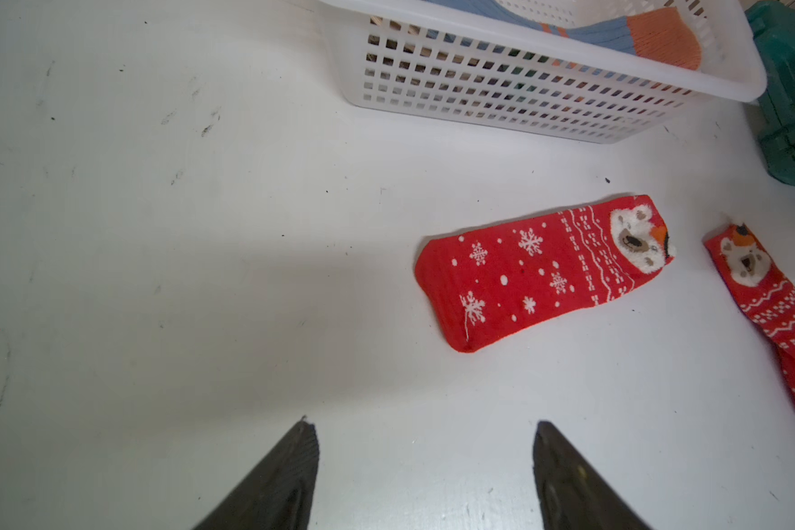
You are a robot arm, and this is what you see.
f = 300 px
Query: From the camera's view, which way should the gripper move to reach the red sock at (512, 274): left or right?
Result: Right.
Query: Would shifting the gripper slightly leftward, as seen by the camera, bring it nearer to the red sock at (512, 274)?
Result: No.
